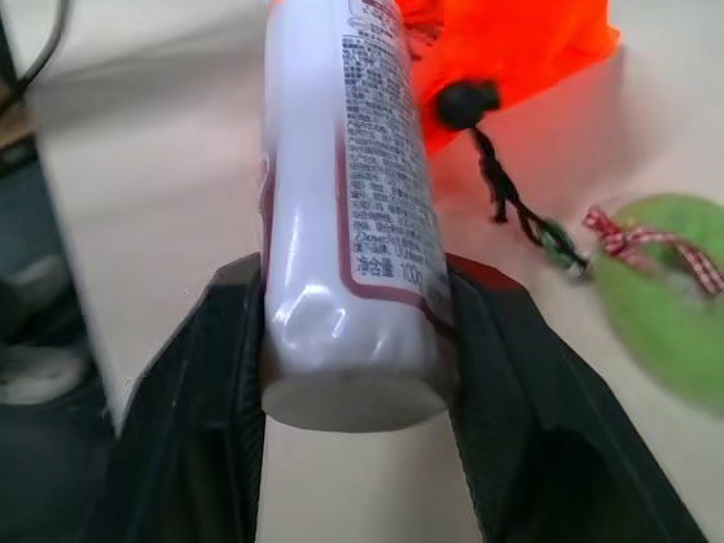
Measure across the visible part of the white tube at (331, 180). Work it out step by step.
Actual size ≈ 3.0 cm
Endpoints: (263, 180), (429, 180)
Apparent size = 429 - 263 = 166 px
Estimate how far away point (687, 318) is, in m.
0.156
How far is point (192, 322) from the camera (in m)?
0.072
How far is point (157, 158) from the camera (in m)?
0.235
